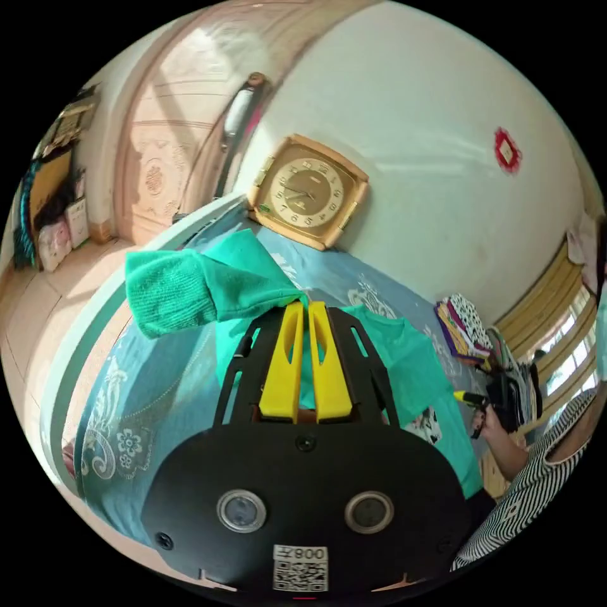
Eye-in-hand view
<question>Relative to the spot at (327,368), how far back does the spot at (450,341) sit? (Unit: cm) Use a full sentence.</question>
<answer>Subtracting the depth of the spot at (327,368) from that of the spot at (450,341) gives 68.7 centimetres.</answer>
<question>Of the spot at (422,427) and the spot at (334,410), which lies nearer to the camera? Use a full sentence.</question>
<answer>Measured from the camera, the closer of the spot at (422,427) and the spot at (334,410) is the spot at (334,410).</answer>
<question>what is distance of the spot at (388,359) to the camera
(Unit: cm) Use a full sentence.</question>
<answer>The spot at (388,359) lies at roughly 46.7 centimetres from the camera.</answer>
